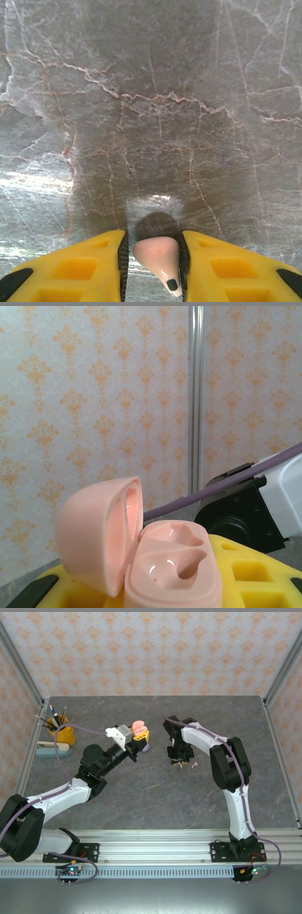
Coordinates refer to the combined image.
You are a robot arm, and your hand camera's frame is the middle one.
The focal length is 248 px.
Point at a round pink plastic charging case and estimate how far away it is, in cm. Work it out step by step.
Location: (170, 569)
Opposite edges: (56, 542), (208, 542)
Size in pixels = 208 - 56 = 152 px
Real size ≈ 4.0 cm
Distance from the camera = focal length × real size / size in pixels = 248 × 4.0 / 152 = 6.5 cm
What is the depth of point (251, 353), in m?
0.69
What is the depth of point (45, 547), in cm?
53.5
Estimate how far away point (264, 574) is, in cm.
6.6
